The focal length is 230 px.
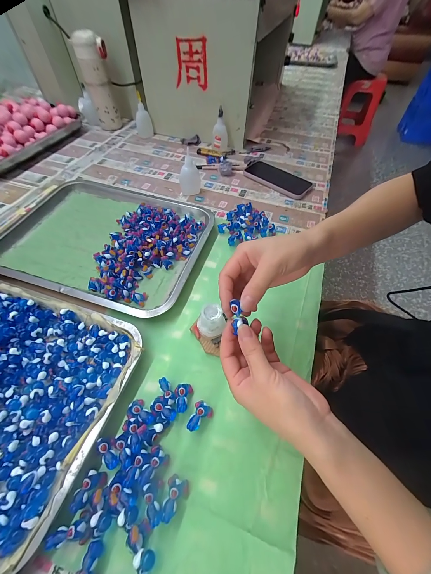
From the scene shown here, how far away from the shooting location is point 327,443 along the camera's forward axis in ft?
0.581

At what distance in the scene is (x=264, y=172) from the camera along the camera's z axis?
1.873 ft

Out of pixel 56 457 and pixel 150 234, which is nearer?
pixel 56 457

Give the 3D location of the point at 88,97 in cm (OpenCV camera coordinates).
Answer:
(-39.3, -58.7, 71.1)

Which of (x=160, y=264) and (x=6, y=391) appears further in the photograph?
(x=160, y=264)

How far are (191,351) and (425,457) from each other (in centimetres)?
26.4

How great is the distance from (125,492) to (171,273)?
278mm

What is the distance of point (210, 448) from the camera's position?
249 mm

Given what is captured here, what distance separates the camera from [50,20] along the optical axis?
2.180ft

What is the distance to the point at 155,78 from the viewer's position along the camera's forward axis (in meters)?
0.600

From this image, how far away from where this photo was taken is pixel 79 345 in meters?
0.303

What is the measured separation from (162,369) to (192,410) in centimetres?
6.3

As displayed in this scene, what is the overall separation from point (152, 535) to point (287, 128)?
0.987 metres

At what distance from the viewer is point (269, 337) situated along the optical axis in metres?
0.239

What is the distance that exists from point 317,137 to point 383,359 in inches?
27.45

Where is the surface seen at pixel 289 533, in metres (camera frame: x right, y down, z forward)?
(0.067, 0.226, 0.210)

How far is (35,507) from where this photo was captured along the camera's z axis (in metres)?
0.208

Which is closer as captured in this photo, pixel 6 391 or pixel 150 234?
pixel 6 391

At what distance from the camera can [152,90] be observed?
2.085 ft

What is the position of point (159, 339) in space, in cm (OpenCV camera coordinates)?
(-7.8, 7.3, 32.2)

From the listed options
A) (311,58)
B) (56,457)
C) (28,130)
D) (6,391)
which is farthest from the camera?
(311,58)

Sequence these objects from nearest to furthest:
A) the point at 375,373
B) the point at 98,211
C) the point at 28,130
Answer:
the point at 375,373 < the point at 98,211 < the point at 28,130

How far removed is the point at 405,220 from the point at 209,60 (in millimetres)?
584
